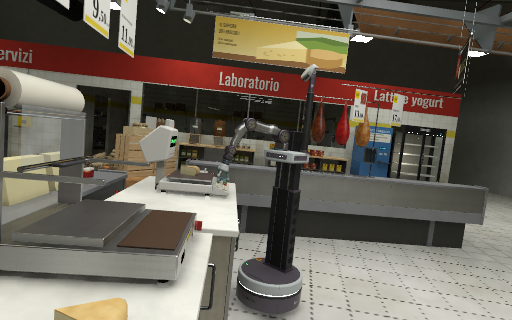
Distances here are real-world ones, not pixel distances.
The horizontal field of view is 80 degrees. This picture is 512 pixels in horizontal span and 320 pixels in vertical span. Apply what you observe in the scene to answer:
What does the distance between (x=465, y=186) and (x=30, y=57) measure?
10101 millimetres

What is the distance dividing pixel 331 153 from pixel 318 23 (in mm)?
6769

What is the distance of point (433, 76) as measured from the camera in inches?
548.53

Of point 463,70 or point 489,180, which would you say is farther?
point 489,180

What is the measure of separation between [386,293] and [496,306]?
0.971 m

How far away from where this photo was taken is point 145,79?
8.363 meters

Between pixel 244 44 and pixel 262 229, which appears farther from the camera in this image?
pixel 262 229

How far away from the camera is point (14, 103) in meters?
0.791

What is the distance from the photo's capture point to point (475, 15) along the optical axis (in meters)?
3.764

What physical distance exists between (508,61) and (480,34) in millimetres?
9920

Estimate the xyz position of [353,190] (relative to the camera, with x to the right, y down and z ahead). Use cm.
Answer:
(128.8, 40.3, 405.3)

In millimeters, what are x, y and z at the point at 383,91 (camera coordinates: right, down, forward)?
(3704, -1990, 8910)

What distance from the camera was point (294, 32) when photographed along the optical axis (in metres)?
3.522

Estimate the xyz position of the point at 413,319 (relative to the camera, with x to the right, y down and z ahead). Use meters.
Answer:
(1.225, 1.241, 2.386)

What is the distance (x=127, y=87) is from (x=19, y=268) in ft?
27.613

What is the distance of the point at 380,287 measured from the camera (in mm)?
2872

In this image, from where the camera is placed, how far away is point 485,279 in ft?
10.868

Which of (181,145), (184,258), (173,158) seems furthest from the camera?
(181,145)

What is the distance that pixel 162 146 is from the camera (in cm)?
196.6

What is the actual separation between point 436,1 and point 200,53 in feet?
30.349

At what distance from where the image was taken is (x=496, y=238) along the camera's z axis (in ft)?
16.615

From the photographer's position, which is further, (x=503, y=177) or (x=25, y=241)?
(x=503, y=177)

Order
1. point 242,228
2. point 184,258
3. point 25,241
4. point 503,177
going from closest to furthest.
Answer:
1. point 25,241
2. point 184,258
3. point 242,228
4. point 503,177
